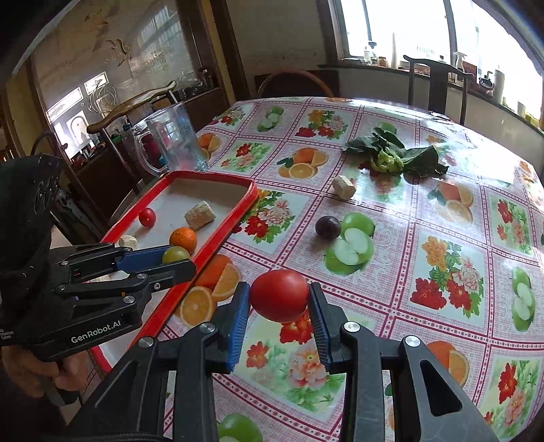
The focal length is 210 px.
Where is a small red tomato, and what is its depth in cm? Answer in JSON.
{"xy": [278, 295], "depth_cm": 10.4}
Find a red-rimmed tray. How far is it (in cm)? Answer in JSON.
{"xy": [229, 195], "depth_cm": 29.9}
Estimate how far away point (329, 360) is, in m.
0.063
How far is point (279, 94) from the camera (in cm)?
152.3
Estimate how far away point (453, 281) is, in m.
0.156
